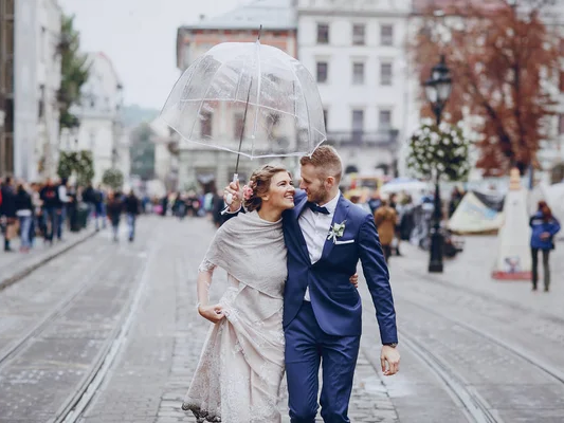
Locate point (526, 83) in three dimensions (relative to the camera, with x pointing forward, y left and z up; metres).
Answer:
(42.19, -9.67, 5.08)

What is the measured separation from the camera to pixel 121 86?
5725 centimetres

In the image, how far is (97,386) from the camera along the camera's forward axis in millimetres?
8411

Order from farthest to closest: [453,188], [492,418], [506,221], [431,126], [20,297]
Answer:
1. [453,188]
2. [431,126]
3. [506,221]
4. [20,297]
5. [492,418]

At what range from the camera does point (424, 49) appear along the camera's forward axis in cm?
4423

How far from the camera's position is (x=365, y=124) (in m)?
76.7

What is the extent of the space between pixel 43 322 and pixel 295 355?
26.0 feet

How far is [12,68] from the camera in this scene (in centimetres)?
4291

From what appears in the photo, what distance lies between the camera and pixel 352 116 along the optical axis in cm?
7667

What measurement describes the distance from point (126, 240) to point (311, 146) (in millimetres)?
28652

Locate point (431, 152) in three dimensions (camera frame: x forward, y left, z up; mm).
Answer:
(23504, -3286, 1294)

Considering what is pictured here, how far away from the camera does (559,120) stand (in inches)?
2820

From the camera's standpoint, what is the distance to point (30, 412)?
293 inches

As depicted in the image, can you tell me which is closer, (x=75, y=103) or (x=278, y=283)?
(x=278, y=283)

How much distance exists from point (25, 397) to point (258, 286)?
348cm

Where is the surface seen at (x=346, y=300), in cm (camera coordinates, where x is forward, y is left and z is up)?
(522, -32, -44)

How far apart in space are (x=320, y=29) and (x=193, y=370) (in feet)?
226

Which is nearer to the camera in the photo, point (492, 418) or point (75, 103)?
point (492, 418)

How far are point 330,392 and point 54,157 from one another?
173 feet

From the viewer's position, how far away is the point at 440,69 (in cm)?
2174

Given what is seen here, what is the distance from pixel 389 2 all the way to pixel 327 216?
72.5 meters

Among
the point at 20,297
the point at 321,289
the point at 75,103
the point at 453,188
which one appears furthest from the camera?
the point at 75,103

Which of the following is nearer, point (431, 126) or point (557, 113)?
point (431, 126)
